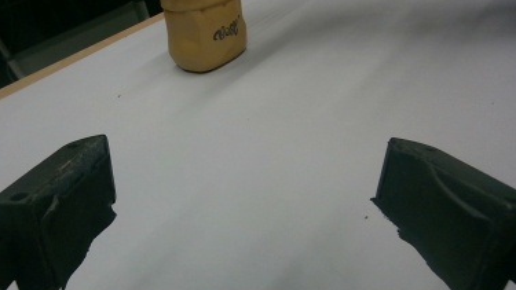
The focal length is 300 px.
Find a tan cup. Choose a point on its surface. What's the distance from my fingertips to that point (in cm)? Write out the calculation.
Where the fingertips would meet: pixel (251, 179), depth ≈ 11.2 cm
Tan cup: pixel (205, 21), depth ≈ 27.1 cm
Forward = object depth − fingertip depth = 27.1 − 11.2 = 15.9 cm
Right of the fingertips ≈ -2.6 cm
Down from the fingertips ≈ -13.5 cm
Distance = √(forward² + right² + down²) = √(15.9² + (-2.6)² + (-13.5)²) = 21.0 cm
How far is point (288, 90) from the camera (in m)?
0.255
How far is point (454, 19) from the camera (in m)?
0.294
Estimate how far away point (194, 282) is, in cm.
14.4
